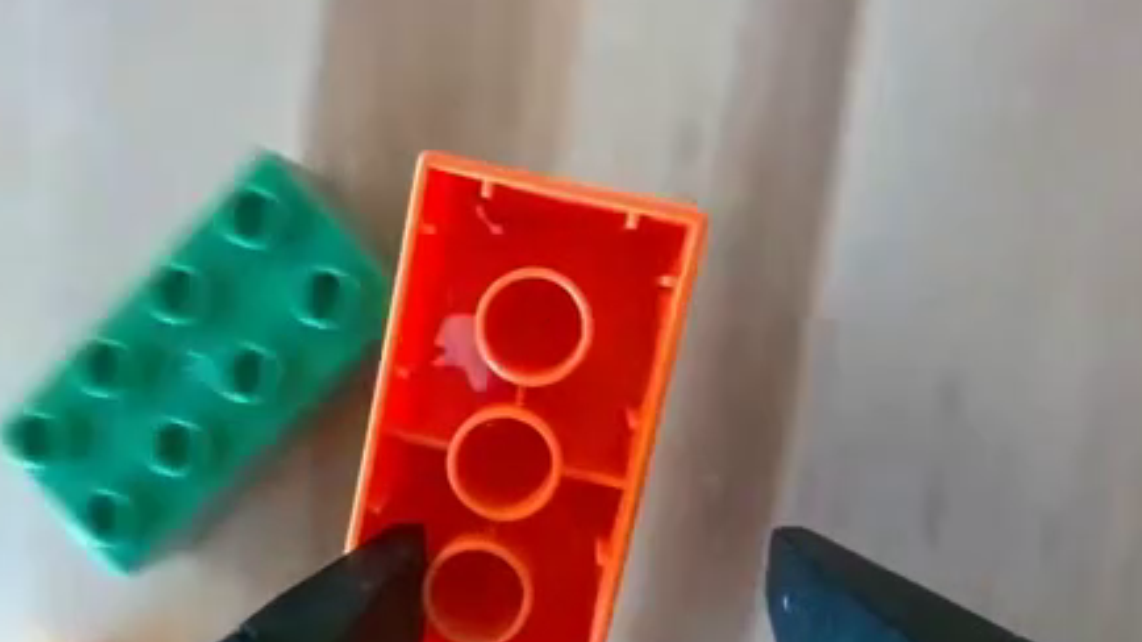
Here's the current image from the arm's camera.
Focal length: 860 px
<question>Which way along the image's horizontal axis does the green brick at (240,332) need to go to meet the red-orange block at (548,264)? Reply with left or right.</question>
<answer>Right</answer>
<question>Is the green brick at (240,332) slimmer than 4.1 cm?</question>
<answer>Yes</answer>
